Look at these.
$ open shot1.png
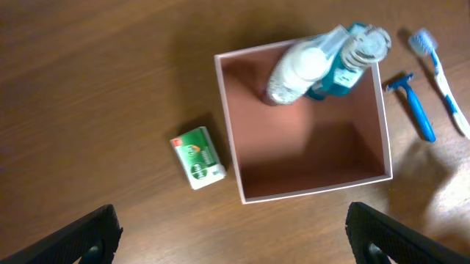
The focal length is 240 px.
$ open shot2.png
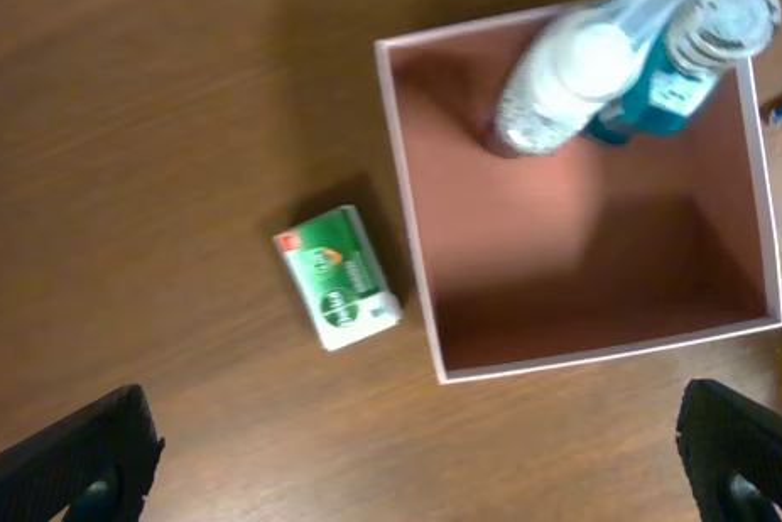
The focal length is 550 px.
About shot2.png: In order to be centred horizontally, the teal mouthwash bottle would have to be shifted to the left.
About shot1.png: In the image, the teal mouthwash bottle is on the right.
